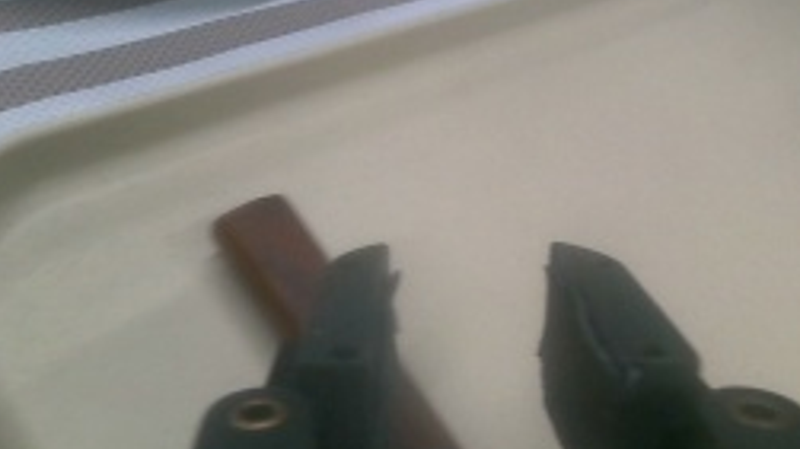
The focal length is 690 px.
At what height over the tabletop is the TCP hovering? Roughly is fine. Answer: About 30mm
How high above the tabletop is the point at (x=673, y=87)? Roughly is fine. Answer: About 0mm
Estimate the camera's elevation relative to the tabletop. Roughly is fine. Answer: About 120mm
